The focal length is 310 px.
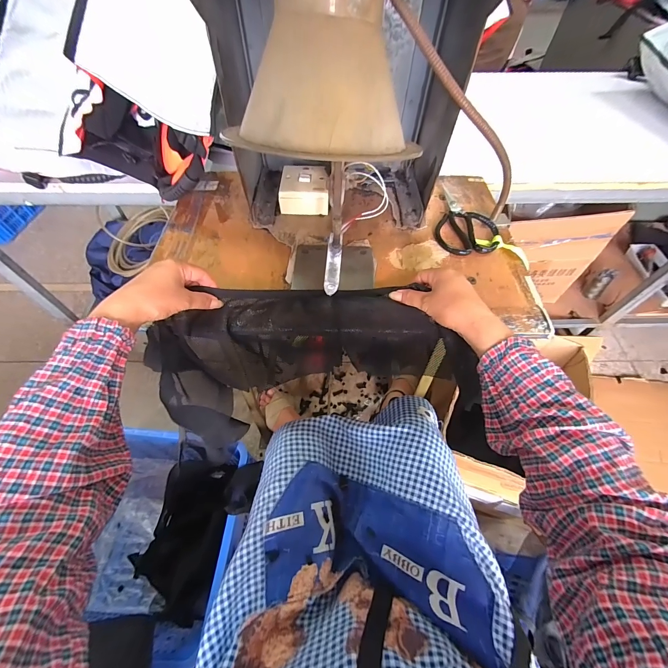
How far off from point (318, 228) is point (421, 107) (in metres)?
0.276

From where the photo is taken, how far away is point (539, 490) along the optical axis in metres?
0.286

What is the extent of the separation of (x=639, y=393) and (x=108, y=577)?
1855mm

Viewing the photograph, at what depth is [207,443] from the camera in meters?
0.678

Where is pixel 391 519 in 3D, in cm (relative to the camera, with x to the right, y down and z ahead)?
(8.2, 26.2, 43.6)

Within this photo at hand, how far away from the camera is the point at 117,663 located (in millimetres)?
444

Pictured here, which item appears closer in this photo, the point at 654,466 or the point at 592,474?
the point at 592,474

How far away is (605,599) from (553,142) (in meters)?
1.177

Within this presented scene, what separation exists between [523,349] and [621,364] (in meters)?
1.355

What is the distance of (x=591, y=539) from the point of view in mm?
245

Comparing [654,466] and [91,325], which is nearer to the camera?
[91,325]

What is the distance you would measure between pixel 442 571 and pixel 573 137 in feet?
3.906

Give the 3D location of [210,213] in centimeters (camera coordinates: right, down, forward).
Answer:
(-22.6, -22.1, 56.7)

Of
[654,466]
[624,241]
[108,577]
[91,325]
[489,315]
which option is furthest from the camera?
[624,241]

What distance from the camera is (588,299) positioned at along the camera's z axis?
3.913 ft

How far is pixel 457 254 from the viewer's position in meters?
0.517

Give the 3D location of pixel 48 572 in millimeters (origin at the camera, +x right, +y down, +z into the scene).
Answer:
(-193, 161, 209)

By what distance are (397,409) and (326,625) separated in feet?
0.955

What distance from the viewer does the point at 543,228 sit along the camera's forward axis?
923mm

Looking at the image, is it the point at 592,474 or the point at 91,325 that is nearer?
the point at 592,474

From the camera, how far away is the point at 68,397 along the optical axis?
271mm

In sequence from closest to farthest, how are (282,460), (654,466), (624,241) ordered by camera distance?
(282,460), (654,466), (624,241)

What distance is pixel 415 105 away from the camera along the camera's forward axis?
0.541 meters
